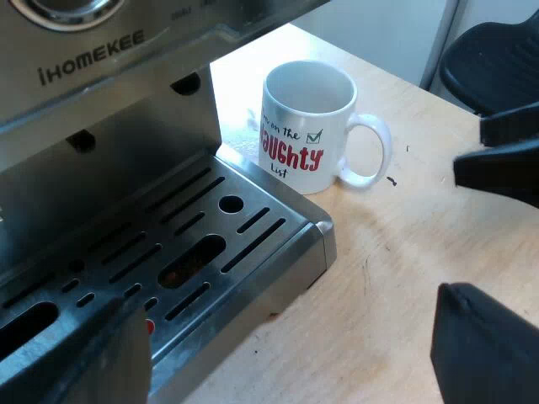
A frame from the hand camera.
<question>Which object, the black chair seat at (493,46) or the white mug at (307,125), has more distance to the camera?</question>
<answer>The black chair seat</answer>
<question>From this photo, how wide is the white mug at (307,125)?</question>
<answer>About 0.110 m</answer>
